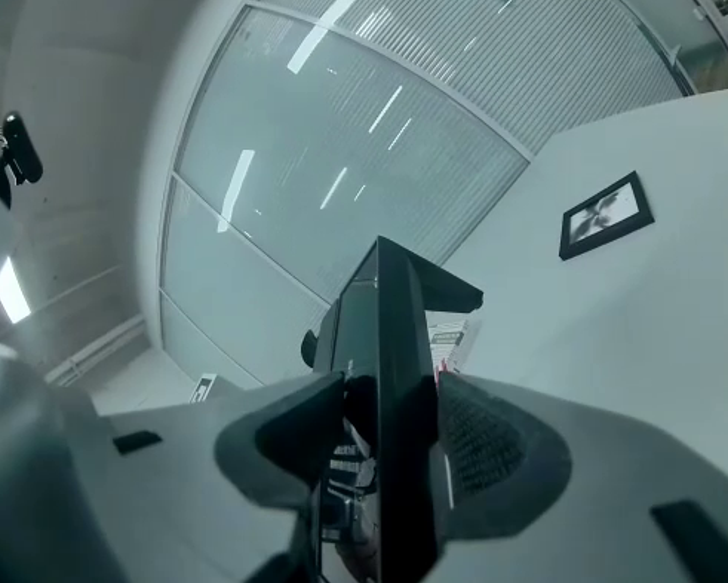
Distance (the spot at [266, 344], the telephone at [387, 423]): 159 cm.
the spot at [190, 233] distance from the spot at [415, 212]: 143 cm.
sensor-to-telephone at [387, 423] distance: 9 cm.
sensor-to-spot at [190, 233] distance: 128 cm.
foreground pick, the spot at [266, 344] vs the spot at [415, 212]: The spot at [415, 212].
camera depth of the spot at [454, 269]: 74 cm.
